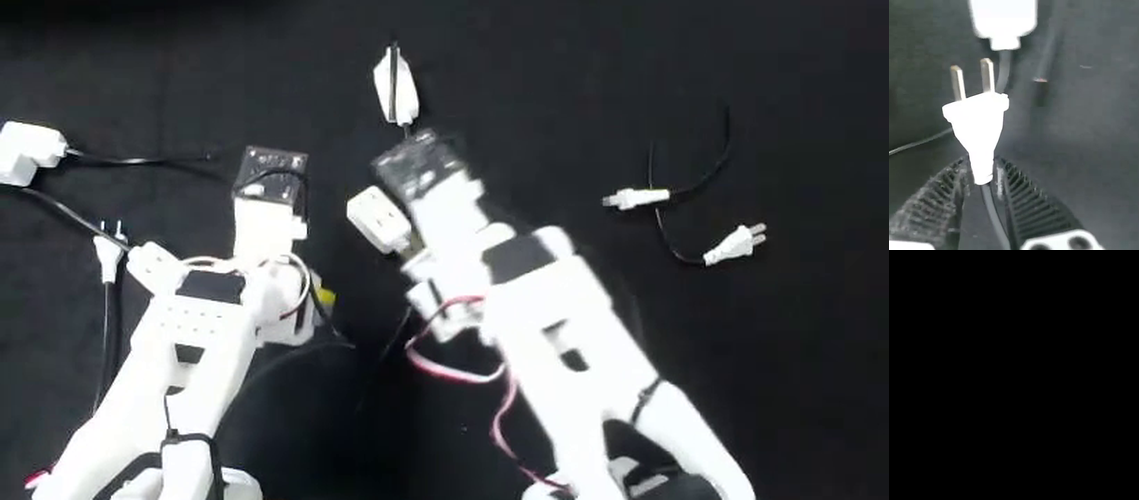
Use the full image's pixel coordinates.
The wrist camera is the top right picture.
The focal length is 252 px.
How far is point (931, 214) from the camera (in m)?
0.088
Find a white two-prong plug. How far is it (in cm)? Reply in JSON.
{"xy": [976, 125], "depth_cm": 11.4}
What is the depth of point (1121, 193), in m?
0.169
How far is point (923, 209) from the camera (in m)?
0.089
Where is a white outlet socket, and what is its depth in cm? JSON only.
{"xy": [1003, 19], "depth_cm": 13.1}
